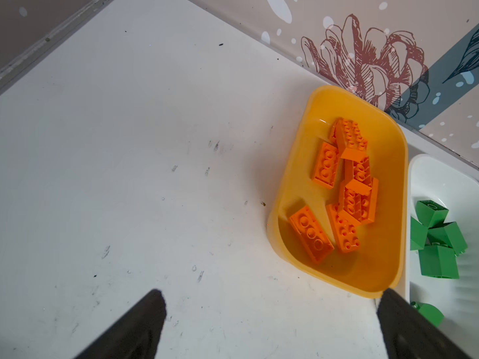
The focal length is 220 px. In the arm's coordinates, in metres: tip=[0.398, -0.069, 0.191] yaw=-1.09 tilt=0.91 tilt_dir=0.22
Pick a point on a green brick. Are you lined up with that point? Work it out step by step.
Green brick: at (430, 212)
Where the gripper would land if lowered vertically: (218, 284)
Error right in the picture ≈ 0.313 m
Error up in the picture ≈ 0.089 m
Picture right, in the arm's axes = (cos(yaw), sin(yaw)) = (cos(-1.09), sin(-1.09)) = (0.462, -0.887)
Picture up, in the arm's axes = (-sin(yaw), cos(yaw)) = (0.887, 0.462)
Move = error right · picture right + error up · picture up = 0.313 · (0.462, -0.887) + 0.089 · (0.887, 0.462) = (0.224, -0.237) m
Goal = tip + move = (0.398, -0.069) + (0.224, -0.237) = (0.622, -0.306) m
Length of the move = √(0.224² + (-0.237)²) = 0.326 m
Lined up (within 0.02 m)? 0.326 ≥ 0.02, so no
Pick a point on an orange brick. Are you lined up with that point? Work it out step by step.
Orange brick: at (314, 239)
Where the gripper would land if lowered vertically: (218, 284)
Error right in the picture ≈ 0.118 m
Error up in the picture ≈ 0.048 m
Picture right, in the arm's axes = (cos(yaw), sin(yaw)) = (cos(-1.09), sin(-1.09)) = (0.462, -0.887)
Picture up, in the arm's axes = (-sin(yaw), cos(yaw)) = (0.887, 0.462)
Move = error right · picture right + error up · picture up = 0.118 · (0.462, -0.887) + 0.048 · (0.887, 0.462) = (0.097, -0.082) m
Goal = tip + move = (0.398, -0.069) + (0.097, -0.082) = (0.495, -0.151) m
Length of the move = √(0.097² + (-0.082)²) = 0.127 m
Lined up (within 0.02 m)? 0.127 ≥ 0.02, so no
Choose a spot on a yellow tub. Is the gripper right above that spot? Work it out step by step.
Yellow tub: at (364, 271)
Where the gripper would land if lowered vertically: (218, 284)
Error right in the picture ≈ 0.185 m
Error up in the picture ≈ 0.012 m
Picture right, in the arm's axes = (cos(yaw), sin(yaw)) = (cos(-1.09), sin(-1.09)) = (0.462, -0.887)
Picture up, in the arm's axes = (-sin(yaw), cos(yaw)) = (0.887, 0.462)
Move = error right · picture right + error up · picture up = 0.185 · (0.462, -0.887) + 0.012 · (0.887, 0.462) = (0.096, -0.159) m
Goal = tip + move = (0.398, -0.069) + (0.096, -0.159) = (0.494, -0.228) m
Length of the move = √(0.096² + (-0.159)²) = 0.186 m
Lined up (within 0.02 m)? 0.186 ≥ 0.02, so no
